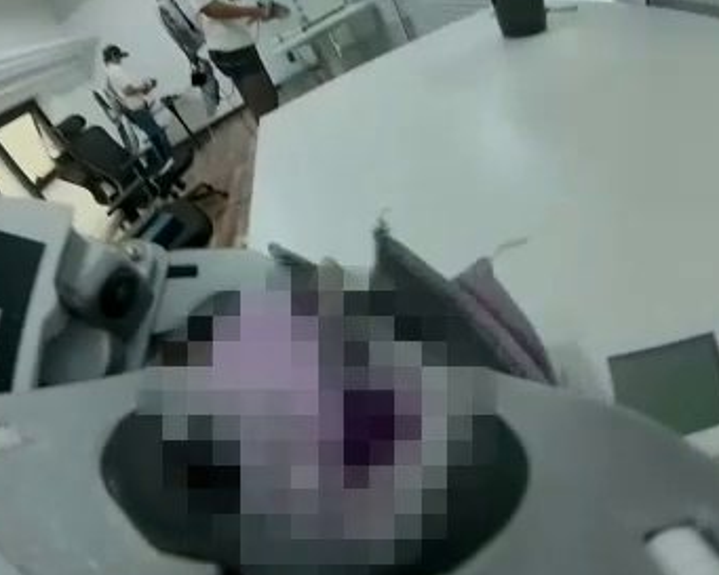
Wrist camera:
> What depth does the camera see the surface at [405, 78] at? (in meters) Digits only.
0.38
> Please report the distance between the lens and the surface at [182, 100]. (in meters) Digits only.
2.87
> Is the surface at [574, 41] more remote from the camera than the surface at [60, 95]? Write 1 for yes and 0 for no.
0
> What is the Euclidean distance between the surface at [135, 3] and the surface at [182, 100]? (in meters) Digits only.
1.30
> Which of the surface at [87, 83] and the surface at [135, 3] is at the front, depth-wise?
surface at [135, 3]
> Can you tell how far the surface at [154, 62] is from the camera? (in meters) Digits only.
2.53
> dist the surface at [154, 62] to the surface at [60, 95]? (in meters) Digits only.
1.22
